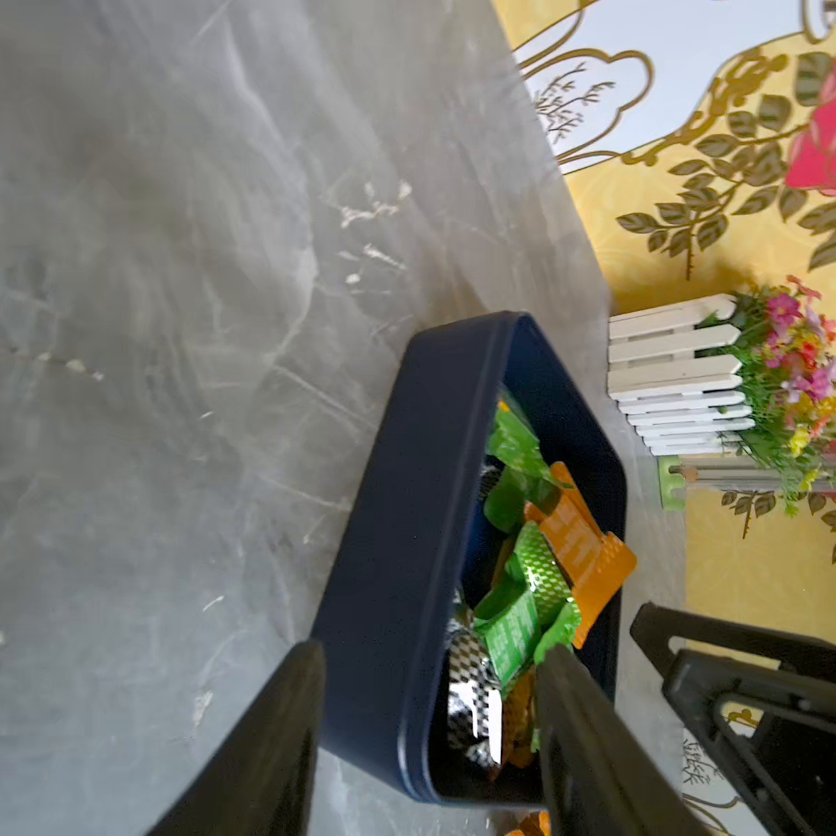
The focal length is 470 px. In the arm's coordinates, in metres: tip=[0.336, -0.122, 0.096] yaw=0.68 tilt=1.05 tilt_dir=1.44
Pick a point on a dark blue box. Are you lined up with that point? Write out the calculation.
Dark blue box: at (421, 541)
Where the gripper would land if lowered straight down: (201, 605)
Gap right in the image ≈ 0.062 m
Gap up in the image ≈ 0.017 m
Image right, in the arm's axes = (cos(yaw), sin(yaw)) = (cos(0.68), sin(0.68)) = (0.778, 0.629)
Image up, in the arm's axes = (-sin(yaw), cos(yaw)) = (-0.629, 0.778)
Move = gap right × image right + gap up × image up = 0.062 × (0.778, 0.629) + 0.017 × (-0.629, 0.778) = (0.038, 0.052) m
Goal = tip + move = (0.336, -0.122) + (0.038, 0.052) = (0.374, -0.070) m
Distance to move = √(0.038² + 0.052²) = 0.064 m
Lined up (within 0.02 m)? 0.064 ≥ 0.02, so no
